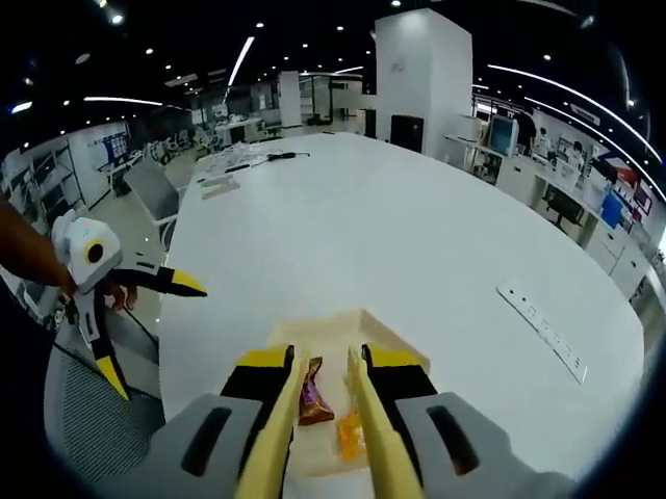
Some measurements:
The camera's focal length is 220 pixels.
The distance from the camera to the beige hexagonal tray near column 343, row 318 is 27.9 cm.
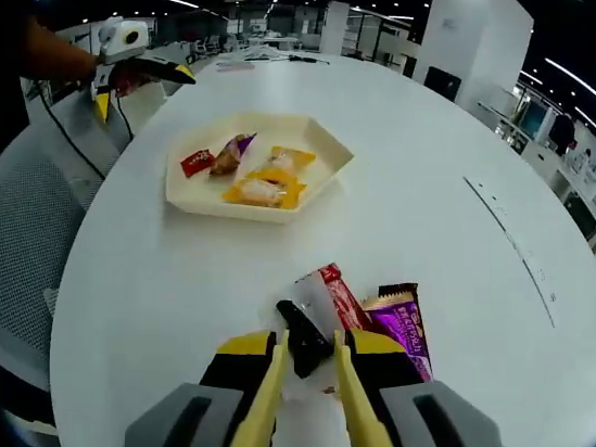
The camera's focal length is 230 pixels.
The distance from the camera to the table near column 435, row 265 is 19.1 cm.
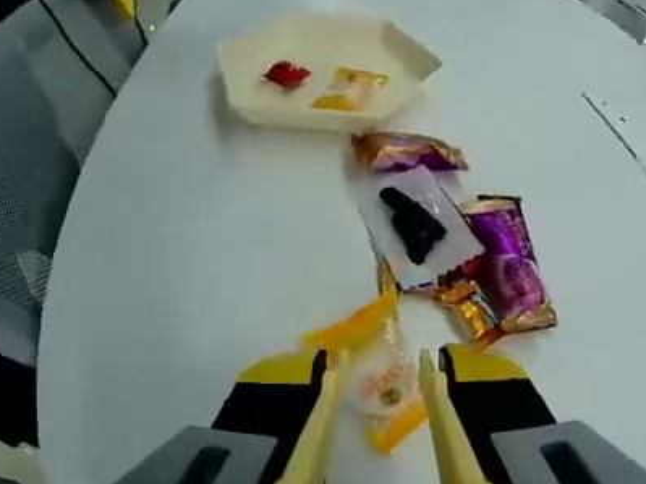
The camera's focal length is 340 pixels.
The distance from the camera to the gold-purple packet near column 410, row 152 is 22.7 cm.
